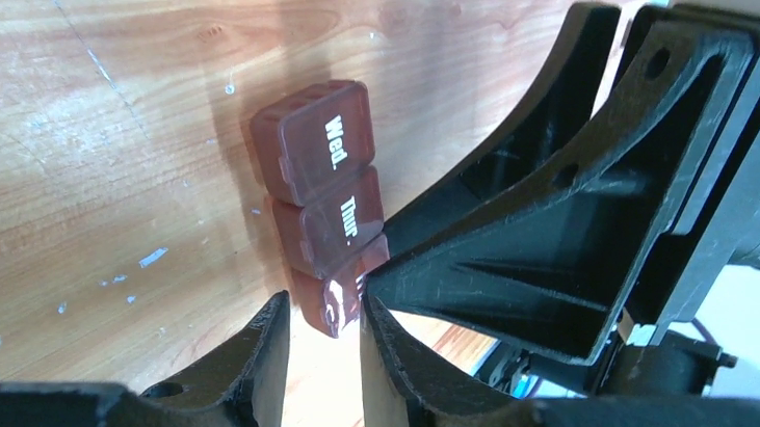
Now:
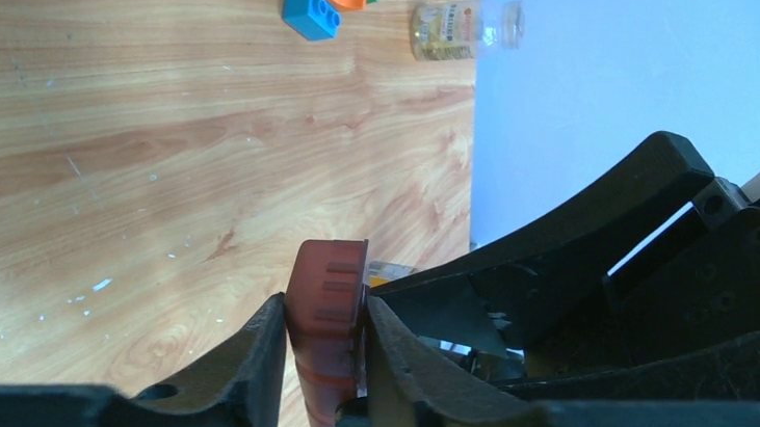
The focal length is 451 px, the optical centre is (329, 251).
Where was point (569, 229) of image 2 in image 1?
moved
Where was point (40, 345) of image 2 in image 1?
[61, 349]
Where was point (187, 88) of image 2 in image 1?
out of view
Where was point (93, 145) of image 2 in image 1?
[130, 30]
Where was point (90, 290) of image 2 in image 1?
[136, 266]
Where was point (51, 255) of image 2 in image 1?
[69, 213]
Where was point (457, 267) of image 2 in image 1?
moved
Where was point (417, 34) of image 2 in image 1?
out of view
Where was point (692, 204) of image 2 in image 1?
moved
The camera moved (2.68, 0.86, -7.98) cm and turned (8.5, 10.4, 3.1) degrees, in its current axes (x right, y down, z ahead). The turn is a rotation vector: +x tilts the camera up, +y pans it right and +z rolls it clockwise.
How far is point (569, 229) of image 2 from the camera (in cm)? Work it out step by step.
Match in image 1: it moved, so can't triangulate
Estimated depth ≈ 14.4 cm
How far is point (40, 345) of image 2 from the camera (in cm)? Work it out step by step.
Match in image 1: (61, 349)
Lens distortion: small
Corrected for the turn = (61, 349) rotated by (-8.5, -10.4, -3.1) degrees = (-74, 462)
Disparity in y = 462 - 345 = 117 px
Pixels from centre = 462 - 251 = 211 px
Depth = (focal length × move down - pixels from centre × move ahead) / disparity = (451 × 0.86 - 211 × (-7.98)) / 117 = (387.86 - (-1683.78)) / 117 = 2071.64 / 117 = 17.7 cm
